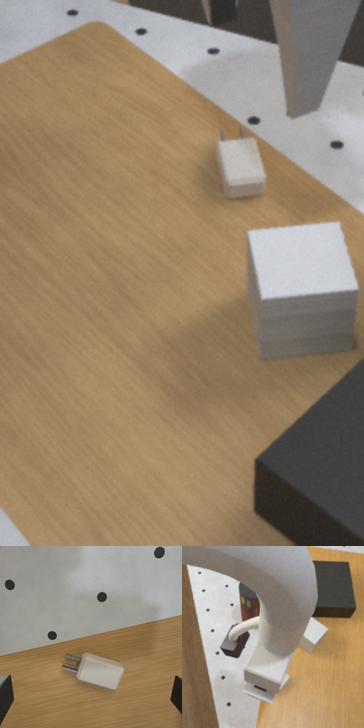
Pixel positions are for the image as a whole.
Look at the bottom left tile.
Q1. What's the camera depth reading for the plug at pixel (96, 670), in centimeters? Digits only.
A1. 16.4

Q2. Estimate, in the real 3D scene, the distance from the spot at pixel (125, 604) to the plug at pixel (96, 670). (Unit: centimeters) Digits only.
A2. 6.7

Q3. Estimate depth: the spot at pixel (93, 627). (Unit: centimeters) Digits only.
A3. 17.0

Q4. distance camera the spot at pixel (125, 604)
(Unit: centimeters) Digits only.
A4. 16.7

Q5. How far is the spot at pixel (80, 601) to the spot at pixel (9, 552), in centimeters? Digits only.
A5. 7.3

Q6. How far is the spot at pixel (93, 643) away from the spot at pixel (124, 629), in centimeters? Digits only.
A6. 3.3

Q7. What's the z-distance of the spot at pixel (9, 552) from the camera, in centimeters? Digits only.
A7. 14.8

